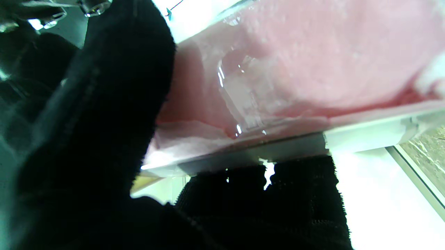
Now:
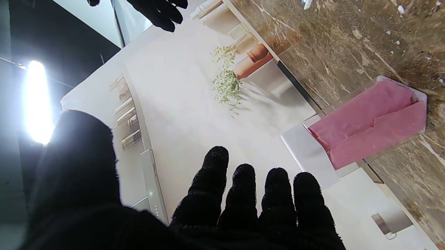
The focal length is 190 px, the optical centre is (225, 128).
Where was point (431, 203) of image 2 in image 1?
out of view
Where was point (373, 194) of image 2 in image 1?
out of view
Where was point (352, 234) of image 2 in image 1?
out of view
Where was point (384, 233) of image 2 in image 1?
out of view
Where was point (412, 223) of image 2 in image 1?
out of view
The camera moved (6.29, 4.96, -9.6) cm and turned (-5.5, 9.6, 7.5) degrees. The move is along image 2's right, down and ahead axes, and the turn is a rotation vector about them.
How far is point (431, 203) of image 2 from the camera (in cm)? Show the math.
Same point in image 1: out of view, so can't triangulate
Depth ~ 27.5 cm
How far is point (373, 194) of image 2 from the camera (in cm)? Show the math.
Same point in image 1: out of view, so can't triangulate
Depth ~ 48.3 cm
